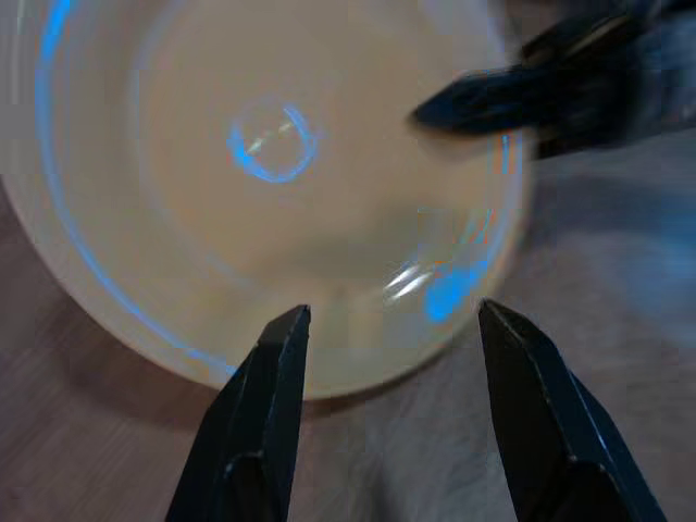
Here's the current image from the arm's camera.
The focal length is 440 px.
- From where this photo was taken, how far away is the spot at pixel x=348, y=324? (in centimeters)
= 18.5
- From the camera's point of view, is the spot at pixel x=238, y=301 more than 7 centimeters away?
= Yes
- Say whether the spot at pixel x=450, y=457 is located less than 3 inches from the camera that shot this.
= No
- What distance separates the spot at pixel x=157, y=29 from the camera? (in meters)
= 0.153
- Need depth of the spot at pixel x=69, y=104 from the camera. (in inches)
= 5.4
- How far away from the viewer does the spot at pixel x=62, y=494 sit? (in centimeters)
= 15.8
